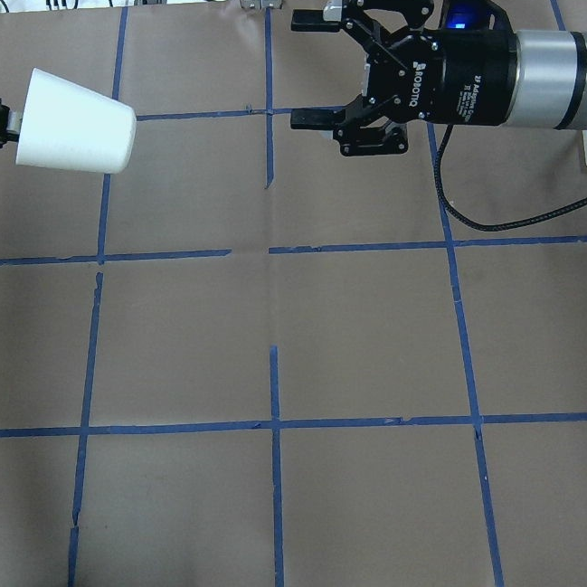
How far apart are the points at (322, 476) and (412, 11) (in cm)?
53.3
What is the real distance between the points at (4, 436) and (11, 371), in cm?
8.3
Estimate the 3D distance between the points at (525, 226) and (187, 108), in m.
0.53
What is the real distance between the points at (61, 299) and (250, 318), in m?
0.26
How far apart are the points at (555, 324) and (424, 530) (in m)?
0.32
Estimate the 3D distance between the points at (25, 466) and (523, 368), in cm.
63.2
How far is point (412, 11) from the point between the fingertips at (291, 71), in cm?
10.9
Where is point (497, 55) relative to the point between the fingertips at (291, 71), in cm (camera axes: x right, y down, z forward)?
15.0, 0.4, -5.3
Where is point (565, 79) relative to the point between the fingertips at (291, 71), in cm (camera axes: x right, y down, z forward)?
20.1, 2.2, -5.5
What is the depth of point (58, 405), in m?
0.81
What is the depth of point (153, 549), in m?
0.74
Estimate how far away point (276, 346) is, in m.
0.83
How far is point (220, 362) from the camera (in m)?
0.82
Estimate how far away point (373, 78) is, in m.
0.51
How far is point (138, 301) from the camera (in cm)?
86.6
